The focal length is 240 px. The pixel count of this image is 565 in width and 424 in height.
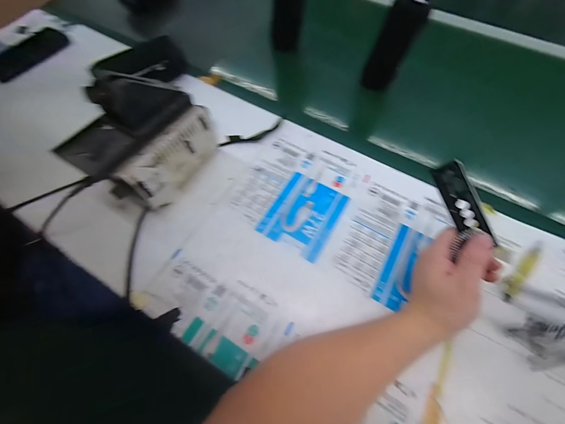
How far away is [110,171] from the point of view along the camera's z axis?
27.3 centimetres

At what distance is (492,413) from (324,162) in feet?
1.20

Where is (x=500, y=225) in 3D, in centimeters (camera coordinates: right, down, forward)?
(31.7, 2.0, 34.7)

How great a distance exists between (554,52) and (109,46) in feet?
3.43

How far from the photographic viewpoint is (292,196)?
0.37 metres

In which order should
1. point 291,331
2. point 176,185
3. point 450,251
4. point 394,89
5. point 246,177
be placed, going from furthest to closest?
1. point 394,89
2. point 246,177
3. point 176,185
4. point 291,331
5. point 450,251

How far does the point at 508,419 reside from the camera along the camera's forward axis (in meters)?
0.25

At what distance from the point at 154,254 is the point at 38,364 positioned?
25.5 centimetres

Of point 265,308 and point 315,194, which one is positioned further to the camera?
point 315,194

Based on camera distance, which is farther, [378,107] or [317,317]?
[378,107]

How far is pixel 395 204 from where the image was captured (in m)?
0.37

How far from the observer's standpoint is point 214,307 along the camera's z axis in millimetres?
302

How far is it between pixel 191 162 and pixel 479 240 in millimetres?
363

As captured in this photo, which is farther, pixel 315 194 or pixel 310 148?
pixel 310 148

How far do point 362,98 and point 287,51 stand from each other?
20.4 cm

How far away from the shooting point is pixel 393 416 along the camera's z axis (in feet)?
0.83

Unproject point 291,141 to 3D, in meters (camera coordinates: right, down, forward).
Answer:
(0.016, -0.123, 0.419)

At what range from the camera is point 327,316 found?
298 millimetres

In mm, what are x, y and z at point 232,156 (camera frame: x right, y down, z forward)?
(-84, -94, 401)

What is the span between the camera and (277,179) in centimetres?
38.6

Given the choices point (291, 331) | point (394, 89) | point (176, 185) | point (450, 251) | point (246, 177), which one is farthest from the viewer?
point (394, 89)

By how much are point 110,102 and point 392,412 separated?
456 millimetres

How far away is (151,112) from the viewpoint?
294 millimetres
